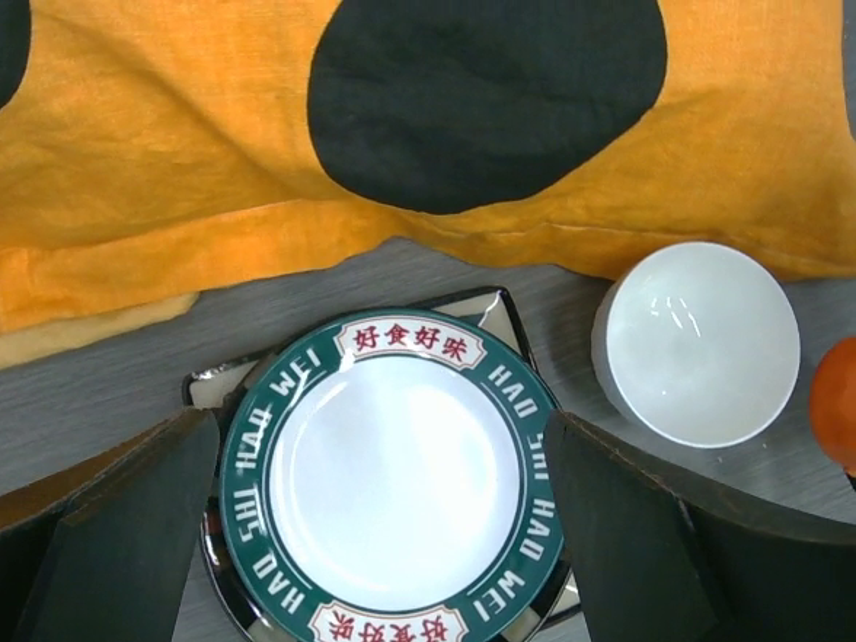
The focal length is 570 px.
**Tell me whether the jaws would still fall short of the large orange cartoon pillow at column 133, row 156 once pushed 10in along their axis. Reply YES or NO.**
NO

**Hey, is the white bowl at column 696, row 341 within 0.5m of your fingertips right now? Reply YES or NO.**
YES

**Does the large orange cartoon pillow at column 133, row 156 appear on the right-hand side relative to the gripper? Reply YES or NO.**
NO

